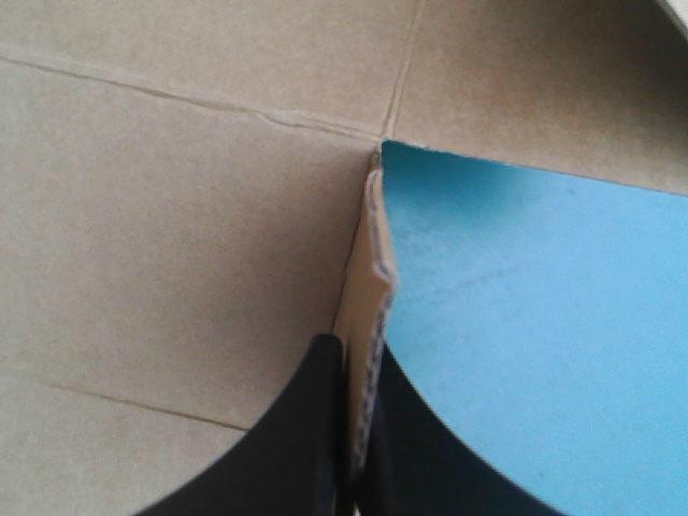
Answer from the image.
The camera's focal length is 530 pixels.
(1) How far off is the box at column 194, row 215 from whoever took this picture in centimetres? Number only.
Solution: 20.2
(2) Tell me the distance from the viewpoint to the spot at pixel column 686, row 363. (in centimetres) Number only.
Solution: 21.1
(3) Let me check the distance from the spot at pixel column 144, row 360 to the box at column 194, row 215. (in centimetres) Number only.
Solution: 5.7
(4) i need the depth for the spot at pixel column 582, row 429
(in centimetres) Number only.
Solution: 20.7
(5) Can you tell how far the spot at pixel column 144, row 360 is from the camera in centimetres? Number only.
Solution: 19.9
